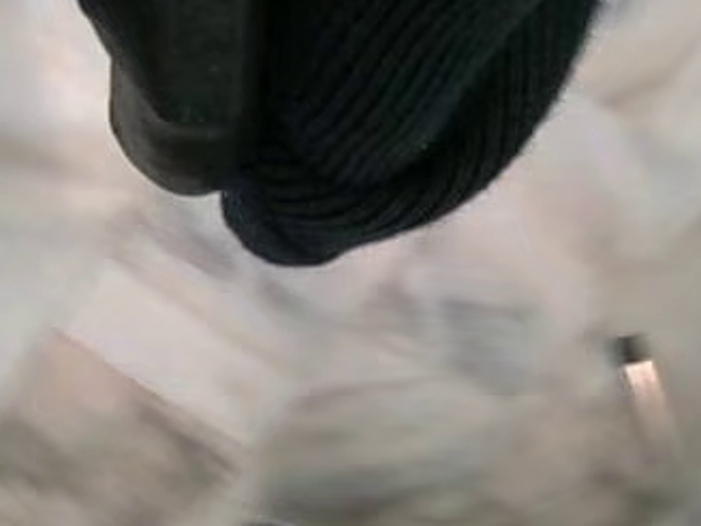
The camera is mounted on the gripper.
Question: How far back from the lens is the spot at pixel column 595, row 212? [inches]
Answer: 36.4 inches.

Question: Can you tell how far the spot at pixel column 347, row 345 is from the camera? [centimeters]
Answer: 95.8 centimeters.

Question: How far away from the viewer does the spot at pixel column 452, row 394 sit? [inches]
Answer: 40.7 inches.

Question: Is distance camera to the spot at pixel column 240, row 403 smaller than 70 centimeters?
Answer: No.

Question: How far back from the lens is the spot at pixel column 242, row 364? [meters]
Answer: 0.948 meters.

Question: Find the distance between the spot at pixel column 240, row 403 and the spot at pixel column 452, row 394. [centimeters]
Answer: 24.9 centimeters.

